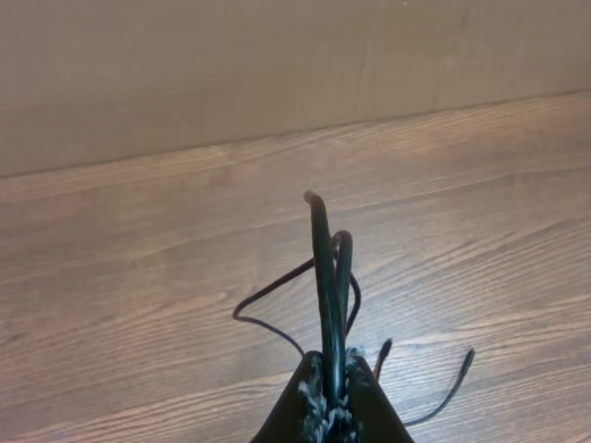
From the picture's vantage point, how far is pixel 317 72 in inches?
24.95

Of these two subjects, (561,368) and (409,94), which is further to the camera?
(409,94)

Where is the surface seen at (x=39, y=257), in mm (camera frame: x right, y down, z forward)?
(-355, 50, 636)

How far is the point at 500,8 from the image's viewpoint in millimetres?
589

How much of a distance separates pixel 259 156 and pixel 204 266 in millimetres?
205

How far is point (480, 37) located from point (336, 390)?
27.09 inches

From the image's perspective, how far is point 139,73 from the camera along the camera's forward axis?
0.58 metres

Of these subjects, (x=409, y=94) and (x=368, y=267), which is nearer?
(x=368, y=267)

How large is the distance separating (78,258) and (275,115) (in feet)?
1.17

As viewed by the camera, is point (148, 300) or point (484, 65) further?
point (484, 65)

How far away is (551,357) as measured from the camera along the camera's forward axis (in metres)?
0.54

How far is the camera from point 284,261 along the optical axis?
0.62m

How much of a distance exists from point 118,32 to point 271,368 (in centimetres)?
44.9

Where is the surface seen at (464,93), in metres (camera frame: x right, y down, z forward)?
(0.299, -0.226, 0.730)

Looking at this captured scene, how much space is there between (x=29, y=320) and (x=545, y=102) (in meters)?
0.90

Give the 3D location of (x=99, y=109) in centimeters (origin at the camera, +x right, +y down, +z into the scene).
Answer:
(-26.9, -15.6, 62.6)

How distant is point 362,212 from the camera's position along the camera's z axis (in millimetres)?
658

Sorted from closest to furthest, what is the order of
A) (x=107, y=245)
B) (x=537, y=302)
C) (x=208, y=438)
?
(x=208, y=438)
(x=537, y=302)
(x=107, y=245)

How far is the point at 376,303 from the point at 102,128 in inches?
18.46

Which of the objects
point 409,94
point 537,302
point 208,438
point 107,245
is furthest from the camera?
point 409,94

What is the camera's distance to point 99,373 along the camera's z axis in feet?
1.83

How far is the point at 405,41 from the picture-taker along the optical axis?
0.61 meters

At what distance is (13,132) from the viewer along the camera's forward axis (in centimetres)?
63.6
